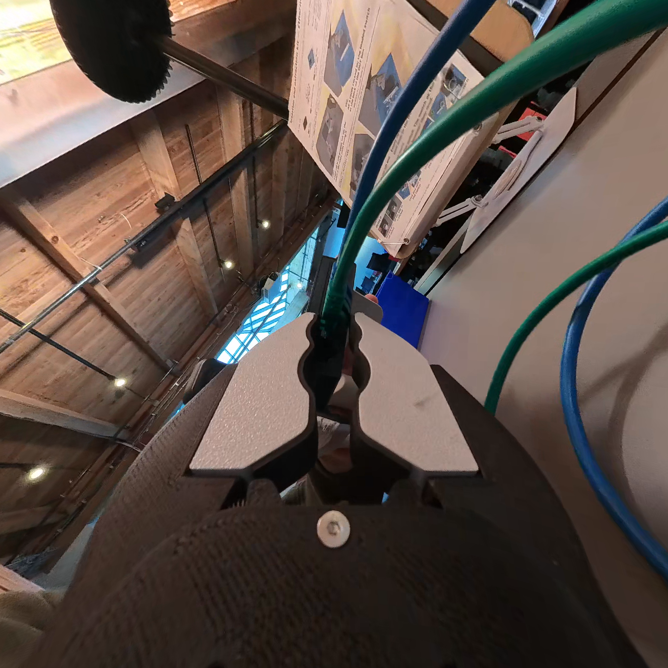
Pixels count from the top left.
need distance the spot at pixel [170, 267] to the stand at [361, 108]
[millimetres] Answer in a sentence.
It comes to 4280 millimeters.
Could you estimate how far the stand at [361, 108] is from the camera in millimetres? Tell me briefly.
Roughly 458 millimeters.
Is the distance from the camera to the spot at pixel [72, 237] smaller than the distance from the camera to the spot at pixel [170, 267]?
yes
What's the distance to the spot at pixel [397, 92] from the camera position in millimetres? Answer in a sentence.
I'd say 400 millimeters.
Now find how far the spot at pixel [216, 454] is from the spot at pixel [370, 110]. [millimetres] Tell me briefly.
547 millimeters or so.
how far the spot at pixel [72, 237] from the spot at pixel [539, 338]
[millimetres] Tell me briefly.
Around 3611 millimeters, point to point.
